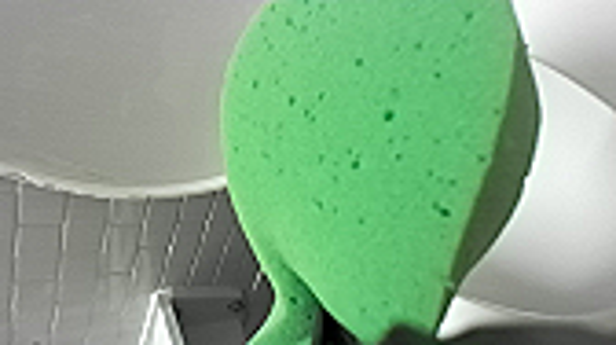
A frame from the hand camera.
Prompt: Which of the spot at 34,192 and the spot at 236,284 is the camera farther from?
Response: the spot at 236,284

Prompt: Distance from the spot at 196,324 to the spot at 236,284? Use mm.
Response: 170 mm

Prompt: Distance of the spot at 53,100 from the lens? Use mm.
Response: 362 mm

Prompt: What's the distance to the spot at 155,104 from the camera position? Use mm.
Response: 403 mm

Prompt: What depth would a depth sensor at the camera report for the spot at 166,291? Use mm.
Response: 921 mm

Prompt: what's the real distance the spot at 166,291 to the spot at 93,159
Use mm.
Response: 645 mm

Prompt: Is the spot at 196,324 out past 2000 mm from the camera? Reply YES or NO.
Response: NO

